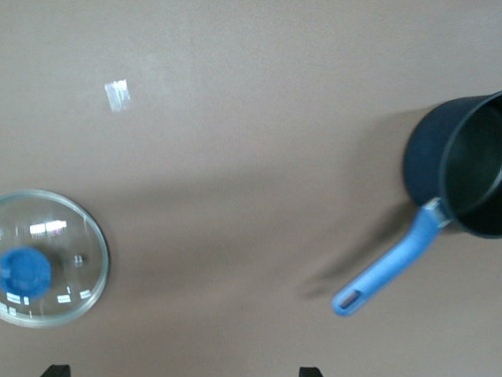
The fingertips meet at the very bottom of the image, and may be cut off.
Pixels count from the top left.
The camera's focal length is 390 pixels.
With respect to the fingers, the lid is located on the left.
The axial distance from the jaws to the lid is 260 mm.
